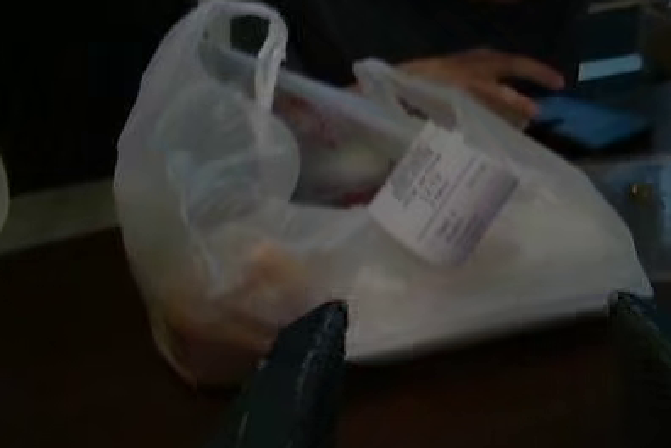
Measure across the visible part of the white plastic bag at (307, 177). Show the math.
Real size ≈ 21.6 cm
Endpoints: (121, 221), (514, 130)
Apparent size = sqrt((514 - 121)^2 + (221 - 130)^2) = 403 px
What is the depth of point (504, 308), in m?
0.34
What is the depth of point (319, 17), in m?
0.72
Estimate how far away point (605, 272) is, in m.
0.35
